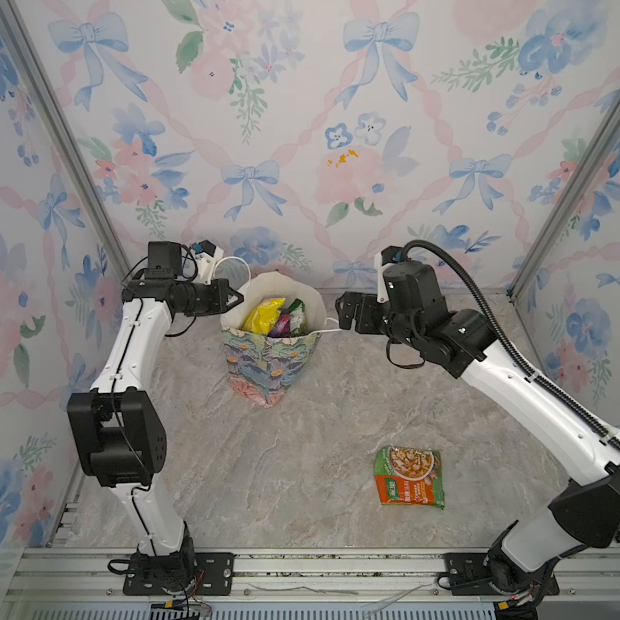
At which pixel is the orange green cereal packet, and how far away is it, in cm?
(403, 476), 86.7 cm
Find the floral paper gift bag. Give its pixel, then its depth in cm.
(263, 369), 87.4 cm
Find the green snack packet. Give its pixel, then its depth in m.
(297, 311), 0.940 m
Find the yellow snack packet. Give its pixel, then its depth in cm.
(262, 320), 86.0 cm
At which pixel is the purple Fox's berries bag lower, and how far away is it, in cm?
(281, 329), 89.3 cm
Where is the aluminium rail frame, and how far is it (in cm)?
(47, 590), 73.8 cm
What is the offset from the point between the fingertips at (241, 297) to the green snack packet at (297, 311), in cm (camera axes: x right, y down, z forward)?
12.1, 2.7, 6.7
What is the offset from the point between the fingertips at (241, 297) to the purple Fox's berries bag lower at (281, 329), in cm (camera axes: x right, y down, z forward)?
8.7, 7.0, 2.0
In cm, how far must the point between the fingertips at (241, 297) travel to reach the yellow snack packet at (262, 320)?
6.9
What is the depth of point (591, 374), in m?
0.946
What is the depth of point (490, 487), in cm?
86.1
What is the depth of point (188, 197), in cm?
102.4
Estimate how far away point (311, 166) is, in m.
0.967
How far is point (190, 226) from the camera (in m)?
1.097
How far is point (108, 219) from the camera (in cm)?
105.8
